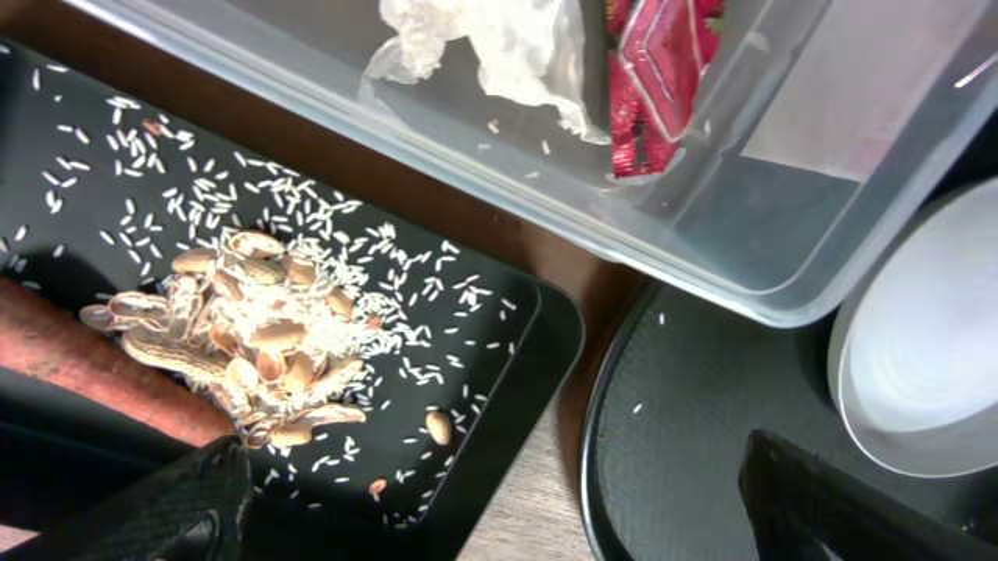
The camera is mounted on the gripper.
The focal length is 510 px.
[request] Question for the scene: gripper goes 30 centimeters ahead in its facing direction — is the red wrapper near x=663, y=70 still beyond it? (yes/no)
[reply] no
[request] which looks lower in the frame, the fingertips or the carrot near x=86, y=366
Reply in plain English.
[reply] The fingertips are lower in the frame.
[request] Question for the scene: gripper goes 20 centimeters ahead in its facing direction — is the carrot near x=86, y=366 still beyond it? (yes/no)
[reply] no
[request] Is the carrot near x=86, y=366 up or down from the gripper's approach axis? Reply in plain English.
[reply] To aim directly at the carrot near x=86, y=366, the end effector must shift, in its own frame, down.
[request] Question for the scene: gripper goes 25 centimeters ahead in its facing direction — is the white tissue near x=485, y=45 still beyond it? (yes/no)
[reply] no
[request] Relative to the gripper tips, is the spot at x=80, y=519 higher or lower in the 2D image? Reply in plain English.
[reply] In the 2D image, the spot at x=80, y=519 appears lower than the gripper tips.
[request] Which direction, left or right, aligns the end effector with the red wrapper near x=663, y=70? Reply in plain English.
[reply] Relative to my fingers, the red wrapper near x=663, y=70 is on my right.
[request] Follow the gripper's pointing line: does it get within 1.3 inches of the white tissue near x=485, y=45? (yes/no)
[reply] no
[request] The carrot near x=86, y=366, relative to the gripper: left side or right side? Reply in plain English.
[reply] Relative to my fingers, the carrot near x=86, y=366 is on my left.
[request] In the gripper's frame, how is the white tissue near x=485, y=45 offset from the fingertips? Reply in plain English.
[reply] Measured from the fingertips in the tool frame, the white tissue near x=485, y=45 lies 0.5 centimeters left, 6.8 centimeters up and 13.4 centimeters forward.
